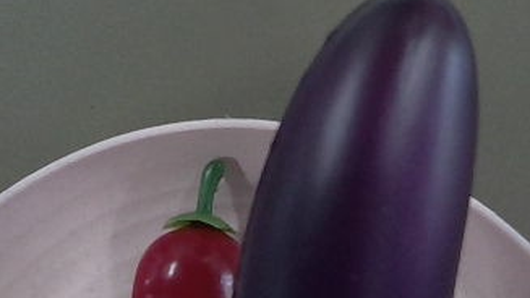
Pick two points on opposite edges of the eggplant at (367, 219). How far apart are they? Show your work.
True size: about 3.4 cm
Edges: (253, 205), (462, 231)
Size in pixels = sqrt((462 - 253)^2 + (231 - 205)^2) = 211 px
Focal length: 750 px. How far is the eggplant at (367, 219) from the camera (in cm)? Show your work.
Distance = focal length * true size / size in pixels = 750 * 3.4 / 211 = 12.1 cm
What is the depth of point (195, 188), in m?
0.22
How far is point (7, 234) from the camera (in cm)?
21.5
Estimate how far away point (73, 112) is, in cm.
25.0
